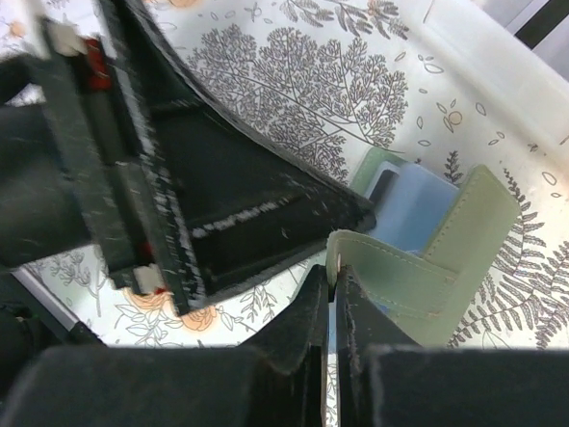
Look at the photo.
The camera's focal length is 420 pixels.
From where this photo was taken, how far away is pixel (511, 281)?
About 20.1 cm from the camera.
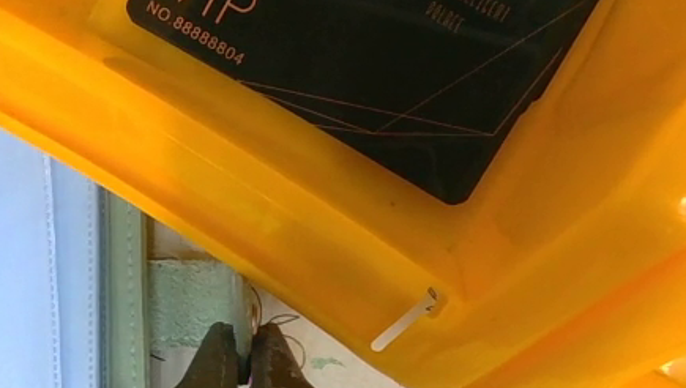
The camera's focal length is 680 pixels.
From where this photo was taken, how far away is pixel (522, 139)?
About 14.7 cm from the camera.
